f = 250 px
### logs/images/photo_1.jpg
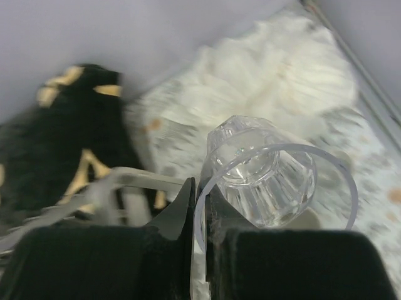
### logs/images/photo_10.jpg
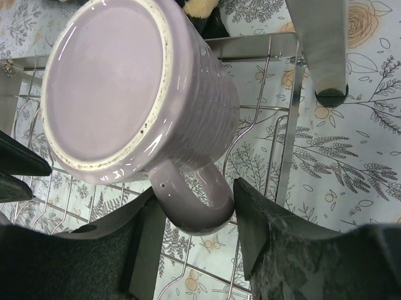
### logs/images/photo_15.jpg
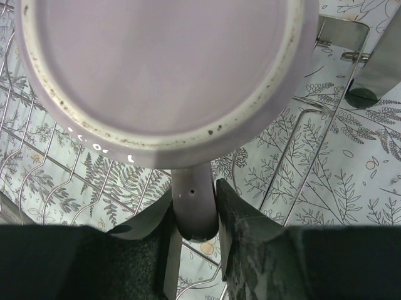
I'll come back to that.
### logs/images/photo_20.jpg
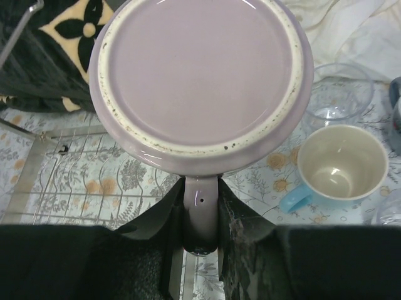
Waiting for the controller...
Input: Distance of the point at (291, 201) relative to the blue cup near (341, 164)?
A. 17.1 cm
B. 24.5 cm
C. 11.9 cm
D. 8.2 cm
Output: C.
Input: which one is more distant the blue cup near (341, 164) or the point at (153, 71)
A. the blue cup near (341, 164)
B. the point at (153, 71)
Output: A.
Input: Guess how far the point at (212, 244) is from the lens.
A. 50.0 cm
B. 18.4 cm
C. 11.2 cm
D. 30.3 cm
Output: C.
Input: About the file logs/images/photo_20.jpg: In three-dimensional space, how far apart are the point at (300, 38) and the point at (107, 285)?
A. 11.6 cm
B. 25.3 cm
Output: A.
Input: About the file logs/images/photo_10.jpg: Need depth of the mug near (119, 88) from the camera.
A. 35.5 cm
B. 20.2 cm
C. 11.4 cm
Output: C.
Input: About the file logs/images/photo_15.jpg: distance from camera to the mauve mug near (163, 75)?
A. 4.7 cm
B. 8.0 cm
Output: B.
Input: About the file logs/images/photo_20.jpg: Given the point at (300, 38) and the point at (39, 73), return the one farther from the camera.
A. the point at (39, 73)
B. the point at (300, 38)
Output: A.
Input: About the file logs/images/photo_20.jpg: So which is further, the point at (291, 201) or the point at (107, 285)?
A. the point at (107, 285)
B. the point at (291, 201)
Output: B.
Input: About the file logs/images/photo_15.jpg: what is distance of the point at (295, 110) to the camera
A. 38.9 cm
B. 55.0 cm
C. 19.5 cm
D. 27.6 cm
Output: C.
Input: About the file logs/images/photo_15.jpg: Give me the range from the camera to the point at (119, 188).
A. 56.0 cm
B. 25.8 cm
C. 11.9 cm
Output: B.
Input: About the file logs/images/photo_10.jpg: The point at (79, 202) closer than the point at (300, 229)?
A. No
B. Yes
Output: A.
